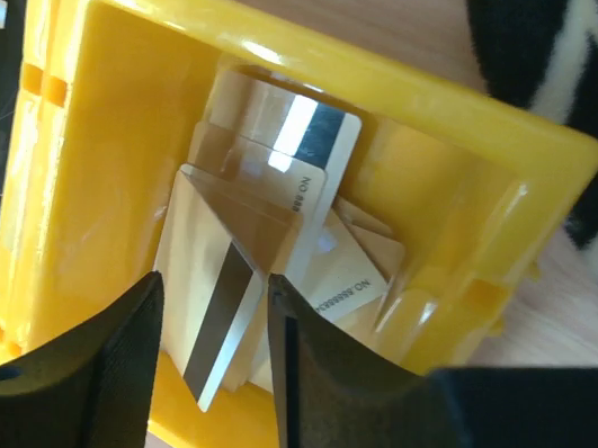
[request] Point [405, 130] or point [186, 313]: which one is farther away from the camera?
[A] point [405, 130]
[B] point [186, 313]
[reply] [B] point [186, 313]
[request] What is the true 3D distance from point [326, 121] to point [405, 130]?
[A] 2.6 centimeters
[B] 8.6 centimeters
[C] 4.8 centimeters
[D] 15.7 centimeters
[reply] [A] 2.6 centimeters
[request] Estimate depth: point [86, 385].
[A] 10.9 centimeters
[B] 17.2 centimeters
[C] 26.9 centimeters
[D] 7.0 centimeters
[reply] [D] 7.0 centimeters
[request] Depth reading at point [451, 213]?
[A] 10.3 centimeters
[B] 16.3 centimeters
[reply] [B] 16.3 centimeters
[request] Estimate the distance that separates point [35, 151] and point [269, 233].
[A] 8.5 centimeters
[B] 17.8 centimeters
[reply] [A] 8.5 centimeters
[request] How far off is point [326, 121] from whoever took this picture?
[A] 16.6 centimeters
[B] 32.1 centimeters
[C] 62.1 centimeters
[reply] [A] 16.6 centimeters
